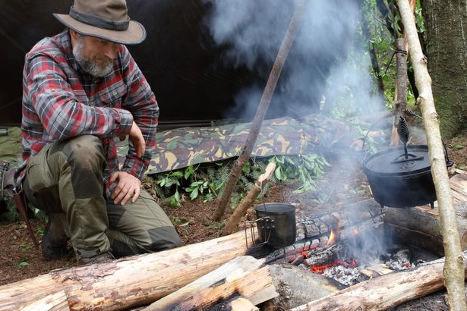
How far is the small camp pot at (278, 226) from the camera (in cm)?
266.2
